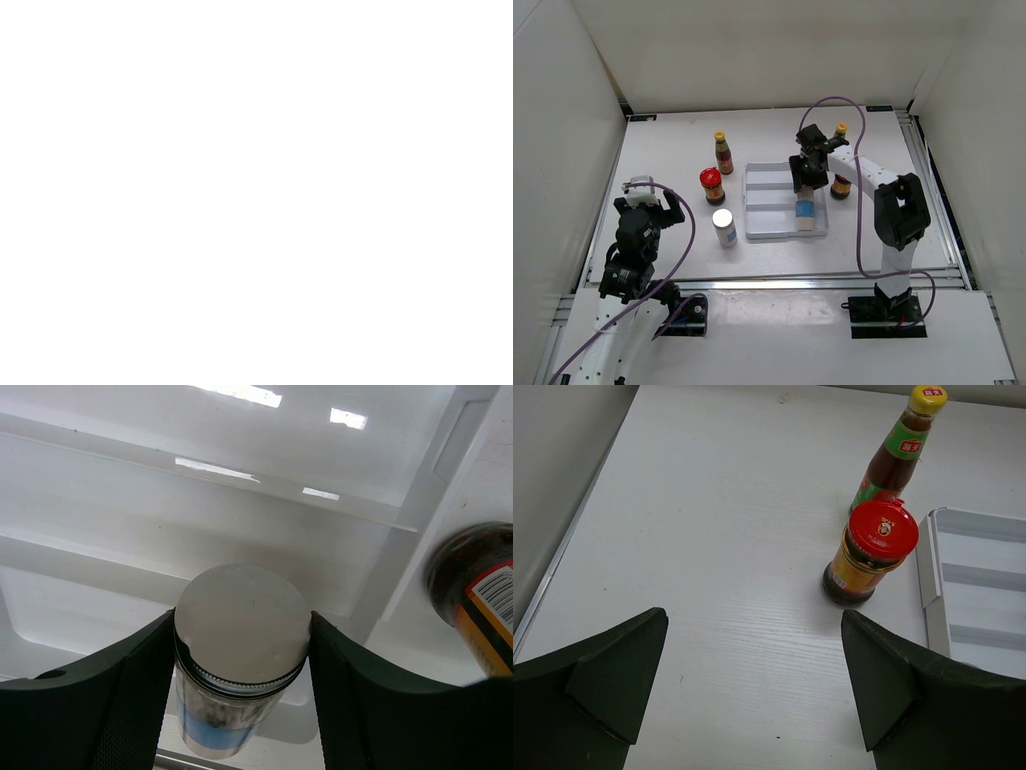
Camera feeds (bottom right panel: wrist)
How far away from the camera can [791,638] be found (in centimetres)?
37.9

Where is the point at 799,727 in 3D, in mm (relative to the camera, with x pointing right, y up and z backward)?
(39, -158, -338)

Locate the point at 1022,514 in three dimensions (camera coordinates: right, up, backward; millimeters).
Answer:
(399, 101, -478)

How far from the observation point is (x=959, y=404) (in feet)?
1.929

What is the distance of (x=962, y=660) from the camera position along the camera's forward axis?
371 mm

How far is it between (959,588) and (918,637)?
3.65 inches

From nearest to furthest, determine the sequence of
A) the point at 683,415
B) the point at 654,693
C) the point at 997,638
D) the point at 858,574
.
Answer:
the point at 858,574
the point at 654,693
the point at 997,638
the point at 683,415

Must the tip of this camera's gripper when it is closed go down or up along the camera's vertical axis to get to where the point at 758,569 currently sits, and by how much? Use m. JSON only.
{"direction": "up", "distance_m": 0.031}

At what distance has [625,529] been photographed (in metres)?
0.437

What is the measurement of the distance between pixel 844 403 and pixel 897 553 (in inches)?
16.65

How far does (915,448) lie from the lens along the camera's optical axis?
0.331 metres

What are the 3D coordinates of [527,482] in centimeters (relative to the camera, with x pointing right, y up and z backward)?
(-30.5, 12.7, -40.3)

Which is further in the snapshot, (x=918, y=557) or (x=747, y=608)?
(x=918, y=557)

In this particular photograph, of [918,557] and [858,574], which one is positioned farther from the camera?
[918,557]

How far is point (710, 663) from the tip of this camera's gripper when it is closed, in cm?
23.4

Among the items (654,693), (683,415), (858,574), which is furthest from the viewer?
(683,415)

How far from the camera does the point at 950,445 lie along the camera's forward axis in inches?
21.24

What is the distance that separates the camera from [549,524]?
1.485 feet

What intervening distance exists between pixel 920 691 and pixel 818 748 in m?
0.299

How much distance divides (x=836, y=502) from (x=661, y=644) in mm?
393

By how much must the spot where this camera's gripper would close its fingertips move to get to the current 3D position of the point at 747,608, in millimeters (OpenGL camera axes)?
(-14, -19, -244)

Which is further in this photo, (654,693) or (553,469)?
(553,469)

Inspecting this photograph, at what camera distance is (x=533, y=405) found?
1.290 ft

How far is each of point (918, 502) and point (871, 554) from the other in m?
0.263

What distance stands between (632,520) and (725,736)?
0.310m

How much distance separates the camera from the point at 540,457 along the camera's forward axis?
0.417m

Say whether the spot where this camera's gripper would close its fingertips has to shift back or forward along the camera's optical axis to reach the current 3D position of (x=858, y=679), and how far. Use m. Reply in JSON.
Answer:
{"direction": "back", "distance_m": 0.027}
